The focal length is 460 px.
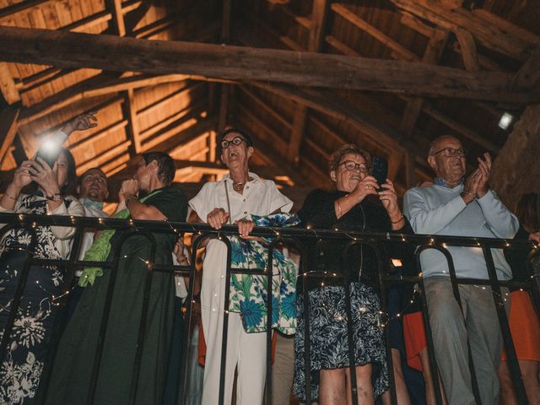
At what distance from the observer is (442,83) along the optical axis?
4.80 m

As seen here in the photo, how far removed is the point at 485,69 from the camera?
5.32 metres

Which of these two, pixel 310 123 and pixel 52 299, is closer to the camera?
pixel 52 299

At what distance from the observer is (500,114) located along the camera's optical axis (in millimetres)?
5297

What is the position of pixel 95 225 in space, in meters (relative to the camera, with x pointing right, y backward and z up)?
(-0.79, -2.08, -0.10)

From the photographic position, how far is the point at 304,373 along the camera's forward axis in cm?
201

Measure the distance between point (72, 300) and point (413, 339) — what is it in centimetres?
171

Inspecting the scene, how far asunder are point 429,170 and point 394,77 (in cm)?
264

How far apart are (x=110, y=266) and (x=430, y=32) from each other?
4701 mm

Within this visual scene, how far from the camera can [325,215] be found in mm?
2291

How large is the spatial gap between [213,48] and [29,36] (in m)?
1.78

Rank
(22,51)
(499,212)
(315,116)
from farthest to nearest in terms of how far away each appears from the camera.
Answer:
1. (315,116)
2. (22,51)
3. (499,212)

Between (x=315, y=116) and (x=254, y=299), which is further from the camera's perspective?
(x=315, y=116)

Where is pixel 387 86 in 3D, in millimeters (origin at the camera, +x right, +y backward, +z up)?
(1236, -4844, 1218)

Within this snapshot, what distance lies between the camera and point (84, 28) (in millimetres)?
5891

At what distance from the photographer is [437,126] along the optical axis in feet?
20.9

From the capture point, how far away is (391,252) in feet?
7.90

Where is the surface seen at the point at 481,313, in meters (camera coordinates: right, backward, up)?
(1.03, -2.24, -0.54)

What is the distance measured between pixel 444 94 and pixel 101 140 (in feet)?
18.5

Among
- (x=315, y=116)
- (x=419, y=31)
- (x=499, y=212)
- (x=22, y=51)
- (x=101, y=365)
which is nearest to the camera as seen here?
(x=101, y=365)

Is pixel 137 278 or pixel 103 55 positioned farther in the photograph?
pixel 103 55

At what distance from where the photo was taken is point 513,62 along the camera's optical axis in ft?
16.6

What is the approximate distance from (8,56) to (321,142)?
528cm
